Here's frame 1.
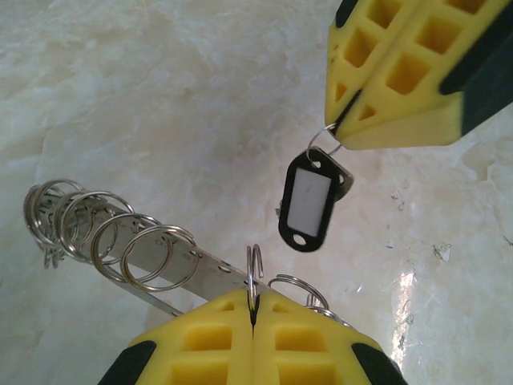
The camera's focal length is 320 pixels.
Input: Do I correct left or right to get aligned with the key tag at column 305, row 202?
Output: right
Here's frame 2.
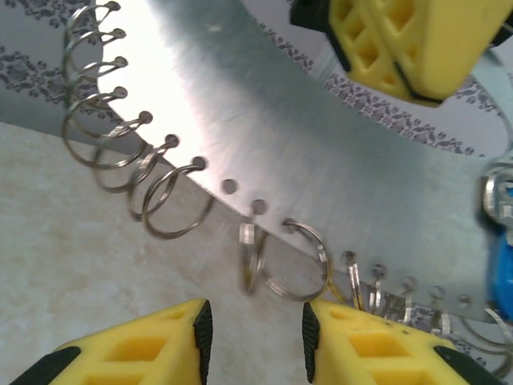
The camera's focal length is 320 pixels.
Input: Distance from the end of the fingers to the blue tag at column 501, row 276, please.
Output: approximately 7.3cm
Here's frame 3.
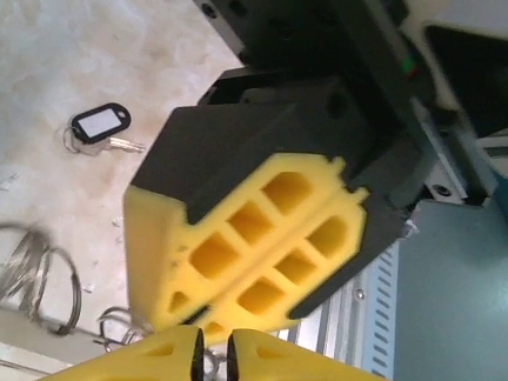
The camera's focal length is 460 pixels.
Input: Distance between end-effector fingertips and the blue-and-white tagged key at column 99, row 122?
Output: approximately 24.9cm
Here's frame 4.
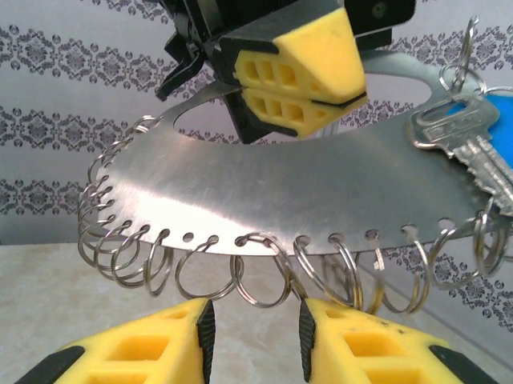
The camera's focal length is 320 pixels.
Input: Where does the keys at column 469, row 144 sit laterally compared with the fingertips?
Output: right: 6.3cm
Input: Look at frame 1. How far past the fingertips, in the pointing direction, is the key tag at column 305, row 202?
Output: approximately 4.7cm
